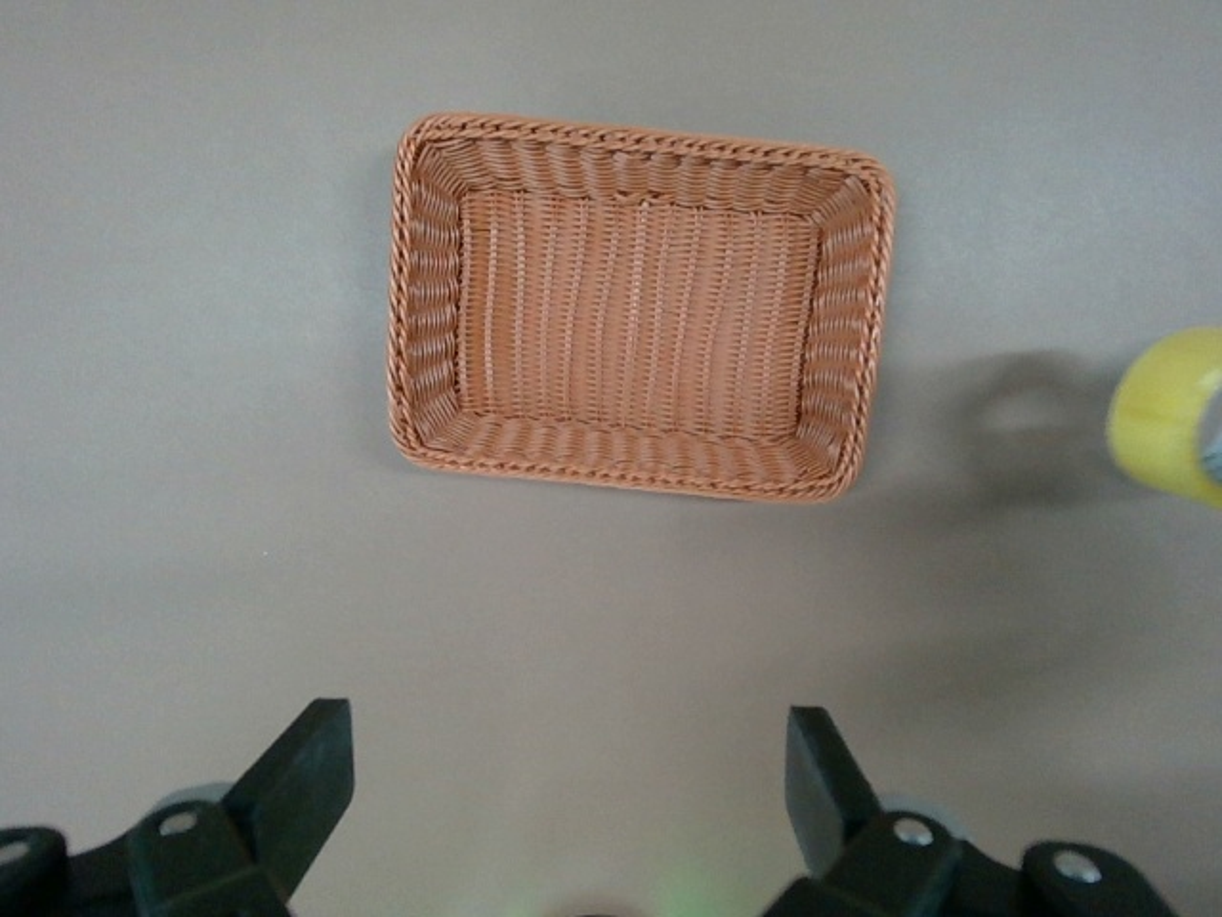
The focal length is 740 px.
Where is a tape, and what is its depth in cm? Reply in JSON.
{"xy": [1171, 415], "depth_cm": 37.4}
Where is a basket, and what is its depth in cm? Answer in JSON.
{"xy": [640, 302], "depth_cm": 51.4}
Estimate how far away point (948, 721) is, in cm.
57.5
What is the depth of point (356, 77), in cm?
49.4
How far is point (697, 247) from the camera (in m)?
0.51
